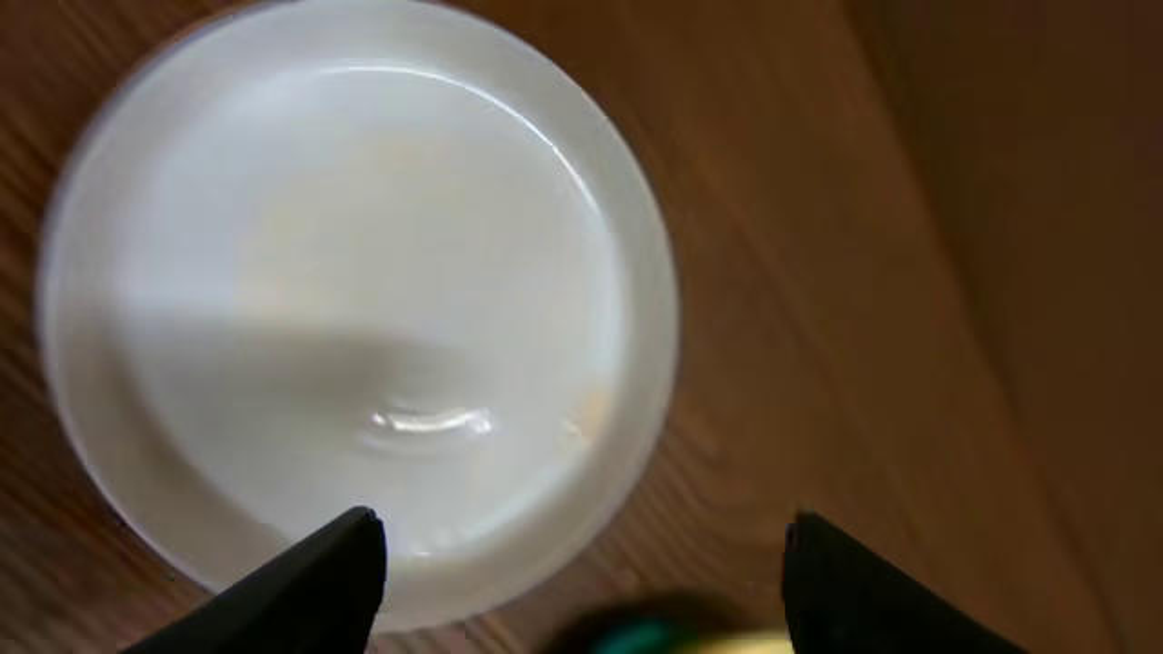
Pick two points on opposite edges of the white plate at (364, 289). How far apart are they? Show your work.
Actual size ≈ 19.6 cm
Edges: (46, 222), (671, 391)
Apparent size = sqrt((671 - 46)^2 + (391 - 222)^2) = 647 px
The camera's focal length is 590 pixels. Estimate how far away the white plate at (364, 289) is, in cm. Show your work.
Distance = focal length * actual size / apparent size = 590 * 19.6 / 647 = 17.9 cm
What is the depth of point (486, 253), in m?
0.213
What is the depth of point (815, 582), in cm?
8.3
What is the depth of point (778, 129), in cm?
32.0
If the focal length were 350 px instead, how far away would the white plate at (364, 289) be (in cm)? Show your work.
Distance = focal length * actual size / apparent size = 350 * 19.6 / 647 = 10.6 cm
